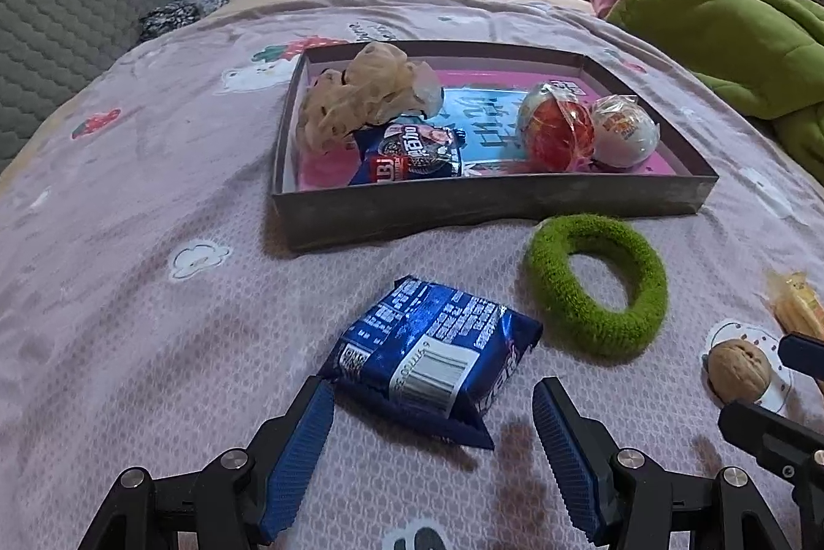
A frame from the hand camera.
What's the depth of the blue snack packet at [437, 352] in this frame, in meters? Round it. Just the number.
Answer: 0.13
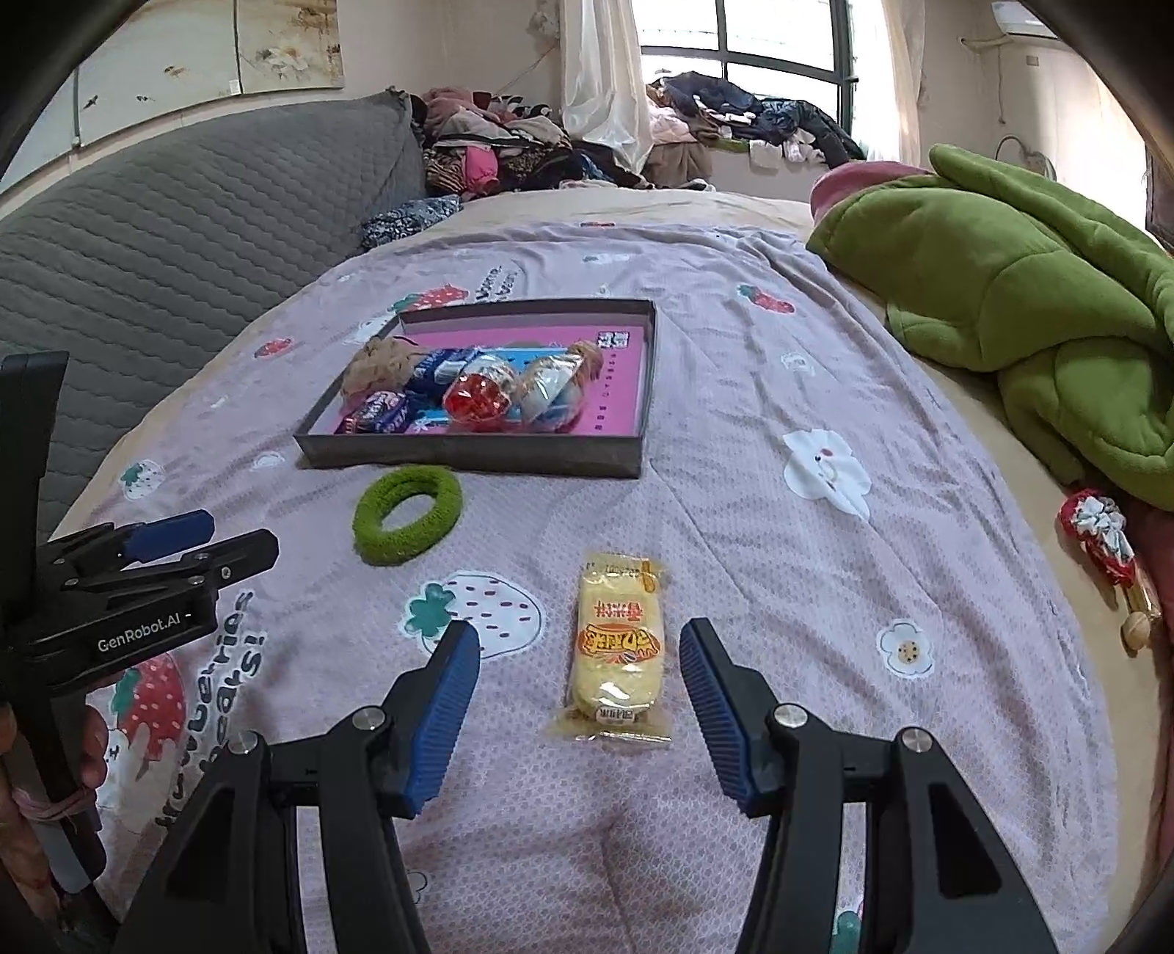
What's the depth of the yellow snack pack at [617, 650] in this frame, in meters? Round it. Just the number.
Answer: 0.19
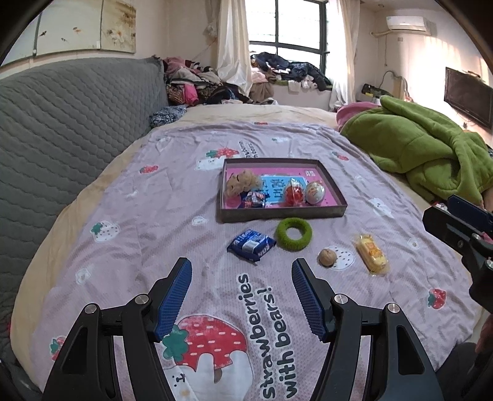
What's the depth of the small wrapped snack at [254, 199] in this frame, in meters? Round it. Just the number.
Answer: 0.42
